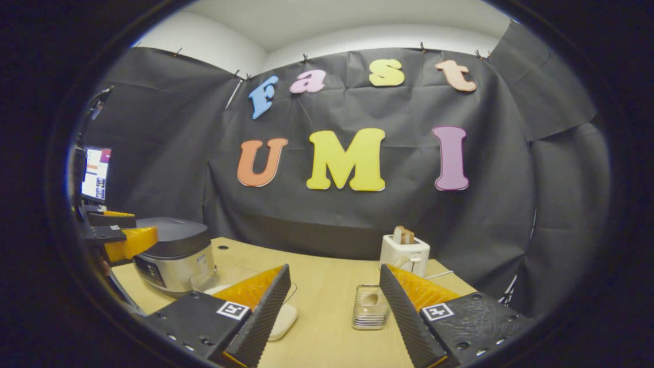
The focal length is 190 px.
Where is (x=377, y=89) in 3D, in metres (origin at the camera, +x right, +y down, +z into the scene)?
(0.255, -0.572, 0.840)

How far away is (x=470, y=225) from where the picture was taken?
0.587 m

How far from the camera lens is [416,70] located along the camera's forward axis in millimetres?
764

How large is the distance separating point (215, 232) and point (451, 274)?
131.4 centimetres

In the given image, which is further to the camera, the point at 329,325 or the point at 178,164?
the point at 178,164

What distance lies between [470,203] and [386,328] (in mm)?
635

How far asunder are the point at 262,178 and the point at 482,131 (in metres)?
1.131

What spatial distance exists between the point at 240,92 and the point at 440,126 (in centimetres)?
140.1

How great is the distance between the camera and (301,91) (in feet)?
3.390

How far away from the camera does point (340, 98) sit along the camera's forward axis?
2.987ft

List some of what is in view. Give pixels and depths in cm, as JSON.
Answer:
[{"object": "holder", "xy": [370, 307], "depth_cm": 27.0}]

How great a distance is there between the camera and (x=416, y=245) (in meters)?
0.499

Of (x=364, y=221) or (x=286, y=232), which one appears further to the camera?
(x=286, y=232)

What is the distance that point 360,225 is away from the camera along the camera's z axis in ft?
2.485

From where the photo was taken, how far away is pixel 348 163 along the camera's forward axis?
817 millimetres

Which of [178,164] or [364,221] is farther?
[178,164]

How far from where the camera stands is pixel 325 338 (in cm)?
24.2

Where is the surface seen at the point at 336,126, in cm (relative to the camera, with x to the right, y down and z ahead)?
(4.4, -32.1, 87.7)
